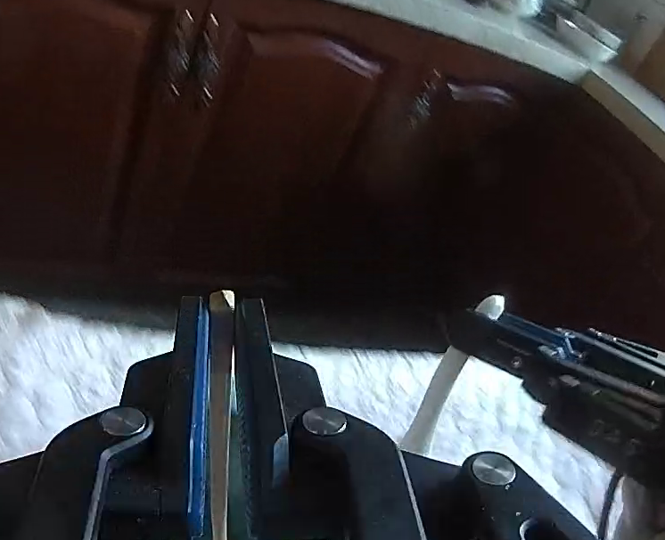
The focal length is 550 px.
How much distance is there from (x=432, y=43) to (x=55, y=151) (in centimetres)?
66.9

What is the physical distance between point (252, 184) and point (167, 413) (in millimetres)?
921

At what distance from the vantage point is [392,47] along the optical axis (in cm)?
86.8

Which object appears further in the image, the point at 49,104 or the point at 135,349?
the point at 49,104

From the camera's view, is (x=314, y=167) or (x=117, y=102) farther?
(x=314, y=167)

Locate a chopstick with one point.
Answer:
[220,460]

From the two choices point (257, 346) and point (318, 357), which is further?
point (318, 357)

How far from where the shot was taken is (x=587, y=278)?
1.05m

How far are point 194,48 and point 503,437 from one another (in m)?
0.67

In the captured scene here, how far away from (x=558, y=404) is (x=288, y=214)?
91.0 cm

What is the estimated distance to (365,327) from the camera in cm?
136.8

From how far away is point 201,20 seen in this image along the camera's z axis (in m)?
0.72

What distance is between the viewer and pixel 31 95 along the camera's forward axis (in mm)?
711

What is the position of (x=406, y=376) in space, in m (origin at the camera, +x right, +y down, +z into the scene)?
(0.073, 0.103, 0.526)

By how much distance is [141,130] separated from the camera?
826mm

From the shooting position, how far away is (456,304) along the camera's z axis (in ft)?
4.66

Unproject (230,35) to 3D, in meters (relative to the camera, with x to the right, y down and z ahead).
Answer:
(-0.145, -0.350, 0.758)

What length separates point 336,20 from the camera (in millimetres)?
797
